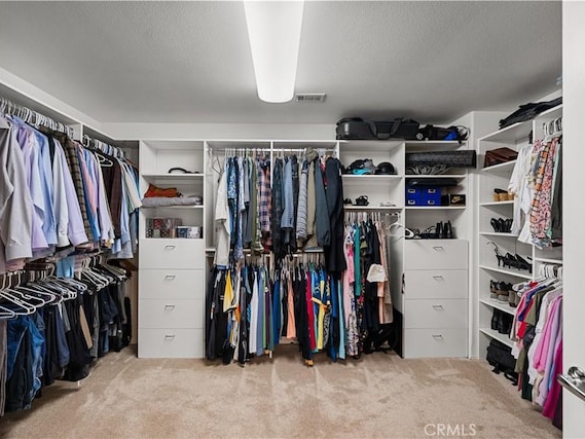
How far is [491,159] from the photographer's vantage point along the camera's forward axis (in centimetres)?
259

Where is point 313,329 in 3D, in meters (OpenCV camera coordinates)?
(0.17, 0.93, 2.52)

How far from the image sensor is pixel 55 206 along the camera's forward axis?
1646 millimetres

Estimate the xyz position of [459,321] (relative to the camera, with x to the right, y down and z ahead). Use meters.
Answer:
(1.50, 0.92, 2.76)

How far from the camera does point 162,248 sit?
261 centimetres

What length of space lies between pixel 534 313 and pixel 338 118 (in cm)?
211

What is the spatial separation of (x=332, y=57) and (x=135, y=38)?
1124 millimetres

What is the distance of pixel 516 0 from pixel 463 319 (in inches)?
94.5

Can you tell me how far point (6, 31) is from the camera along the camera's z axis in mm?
1527

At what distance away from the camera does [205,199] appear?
2665mm

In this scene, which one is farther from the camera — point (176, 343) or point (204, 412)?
point (176, 343)

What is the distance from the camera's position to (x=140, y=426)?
177cm

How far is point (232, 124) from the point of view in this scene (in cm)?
300

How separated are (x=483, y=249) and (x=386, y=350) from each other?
127cm

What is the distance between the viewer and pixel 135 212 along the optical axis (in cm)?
260

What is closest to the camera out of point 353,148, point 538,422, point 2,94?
point 2,94

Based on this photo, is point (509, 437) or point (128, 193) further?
point (128, 193)

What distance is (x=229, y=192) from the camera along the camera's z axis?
2.50m

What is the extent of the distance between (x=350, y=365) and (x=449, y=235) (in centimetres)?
151

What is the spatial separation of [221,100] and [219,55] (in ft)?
2.19

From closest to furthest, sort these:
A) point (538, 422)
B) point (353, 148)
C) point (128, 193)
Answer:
point (538, 422), point (128, 193), point (353, 148)

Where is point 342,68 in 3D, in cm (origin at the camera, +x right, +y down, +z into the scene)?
(32, -98, 195)

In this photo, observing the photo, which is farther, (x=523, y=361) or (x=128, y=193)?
(x=128, y=193)
